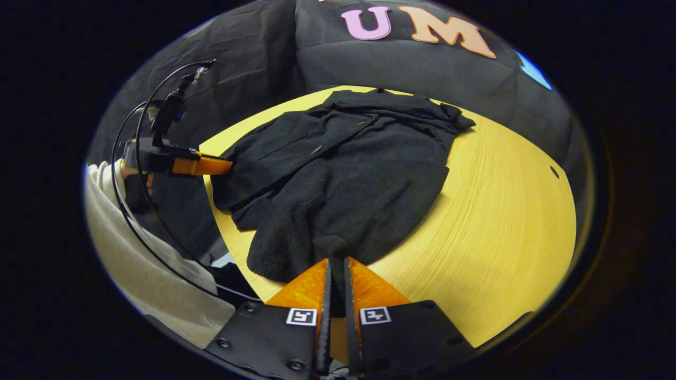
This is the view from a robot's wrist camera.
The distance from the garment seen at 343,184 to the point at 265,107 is 92.6 cm.
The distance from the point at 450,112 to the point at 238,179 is 43.0 cm.
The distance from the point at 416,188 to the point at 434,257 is 8.8 cm.
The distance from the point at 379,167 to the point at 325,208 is 8.8 cm.
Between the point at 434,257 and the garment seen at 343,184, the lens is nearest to the point at 434,257.
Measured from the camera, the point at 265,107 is 77.5 cm away.
